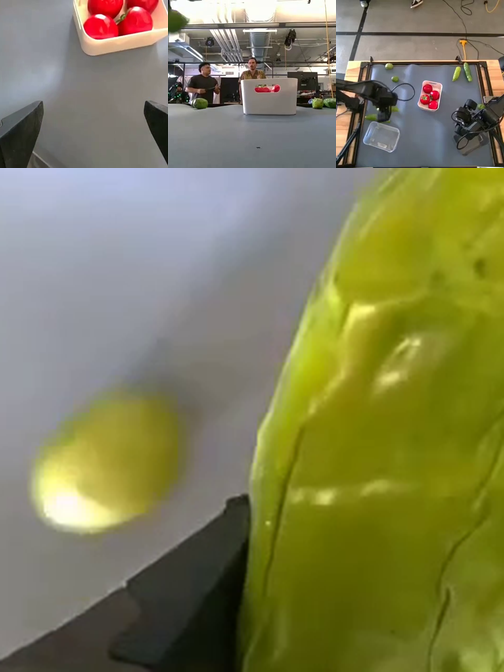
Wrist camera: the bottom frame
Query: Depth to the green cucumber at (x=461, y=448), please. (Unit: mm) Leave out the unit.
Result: 65
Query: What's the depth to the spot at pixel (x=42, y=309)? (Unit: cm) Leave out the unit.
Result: 27.4
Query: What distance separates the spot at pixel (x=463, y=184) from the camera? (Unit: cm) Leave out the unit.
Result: 6.7
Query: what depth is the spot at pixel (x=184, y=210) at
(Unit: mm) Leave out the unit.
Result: 262
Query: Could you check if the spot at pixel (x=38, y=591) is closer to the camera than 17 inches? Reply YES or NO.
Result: YES
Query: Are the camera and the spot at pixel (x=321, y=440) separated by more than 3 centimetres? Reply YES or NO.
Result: YES
